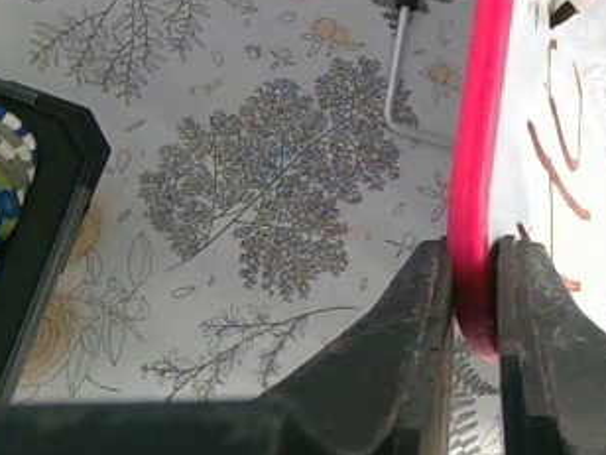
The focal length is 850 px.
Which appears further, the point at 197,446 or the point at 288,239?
the point at 288,239

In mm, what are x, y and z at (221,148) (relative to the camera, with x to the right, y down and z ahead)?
(-32, -33, 368)

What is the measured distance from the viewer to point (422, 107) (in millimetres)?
399

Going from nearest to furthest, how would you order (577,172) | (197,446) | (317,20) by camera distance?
(197,446)
(317,20)
(577,172)

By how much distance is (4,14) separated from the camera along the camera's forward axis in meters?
0.354

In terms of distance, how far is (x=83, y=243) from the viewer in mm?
346

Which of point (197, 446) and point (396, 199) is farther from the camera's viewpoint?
point (396, 199)

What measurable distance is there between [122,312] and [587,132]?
0.243m

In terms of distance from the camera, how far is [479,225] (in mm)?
129

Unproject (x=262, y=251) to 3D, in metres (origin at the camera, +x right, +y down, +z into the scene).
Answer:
(-0.014, 0.009, 0.365)

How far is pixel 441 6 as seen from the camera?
0.414 meters

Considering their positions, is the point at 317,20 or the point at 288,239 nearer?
the point at 288,239

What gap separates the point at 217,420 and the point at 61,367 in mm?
313

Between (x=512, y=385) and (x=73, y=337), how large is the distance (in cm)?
27.6

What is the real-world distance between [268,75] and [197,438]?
35.4cm

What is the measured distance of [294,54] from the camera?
38.6 cm

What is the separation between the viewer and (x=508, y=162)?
0.144 m

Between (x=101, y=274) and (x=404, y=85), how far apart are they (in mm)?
157

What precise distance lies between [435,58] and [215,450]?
1.276 feet

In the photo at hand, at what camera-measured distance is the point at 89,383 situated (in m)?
0.337

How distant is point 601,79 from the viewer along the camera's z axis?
17.19 inches

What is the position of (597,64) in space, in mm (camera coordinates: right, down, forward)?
(160, -89, 437)

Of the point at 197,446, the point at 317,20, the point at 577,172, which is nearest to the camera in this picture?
the point at 197,446
